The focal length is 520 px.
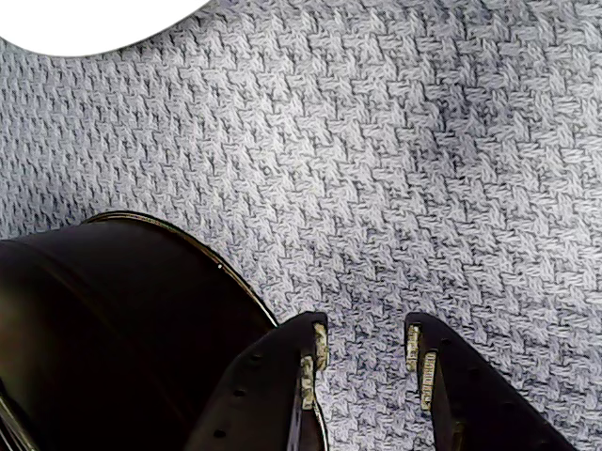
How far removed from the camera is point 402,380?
17.7 centimetres

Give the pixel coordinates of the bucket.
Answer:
(112, 318)
